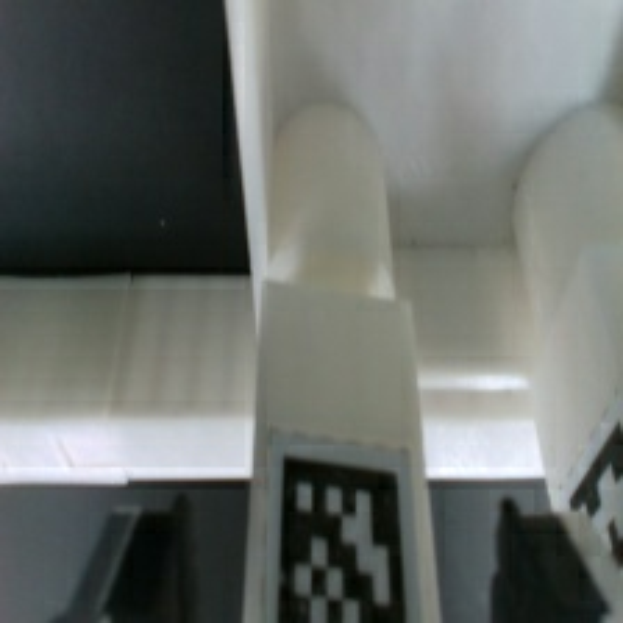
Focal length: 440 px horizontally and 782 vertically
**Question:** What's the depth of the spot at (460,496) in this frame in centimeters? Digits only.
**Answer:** 21.5

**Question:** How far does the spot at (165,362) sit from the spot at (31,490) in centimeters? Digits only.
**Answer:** 12.6

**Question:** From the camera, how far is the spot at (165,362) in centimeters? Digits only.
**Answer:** 13.2

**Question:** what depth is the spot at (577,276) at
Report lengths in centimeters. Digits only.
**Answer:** 10.1

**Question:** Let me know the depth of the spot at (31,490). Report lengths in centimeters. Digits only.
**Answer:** 21.0

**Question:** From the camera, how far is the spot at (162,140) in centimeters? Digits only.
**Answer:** 11.9

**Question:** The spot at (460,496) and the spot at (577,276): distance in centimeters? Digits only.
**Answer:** 12.7

